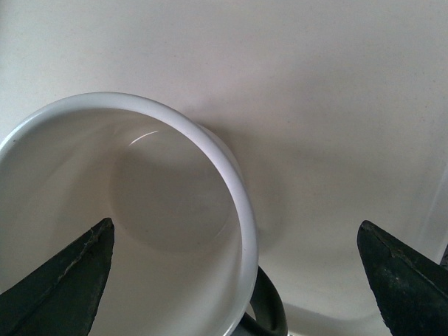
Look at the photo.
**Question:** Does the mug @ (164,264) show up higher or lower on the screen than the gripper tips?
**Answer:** lower

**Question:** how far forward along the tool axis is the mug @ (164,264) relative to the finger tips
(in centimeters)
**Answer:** 4

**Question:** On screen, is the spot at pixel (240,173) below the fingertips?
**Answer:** no

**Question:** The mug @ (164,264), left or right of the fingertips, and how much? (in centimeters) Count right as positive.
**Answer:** -3

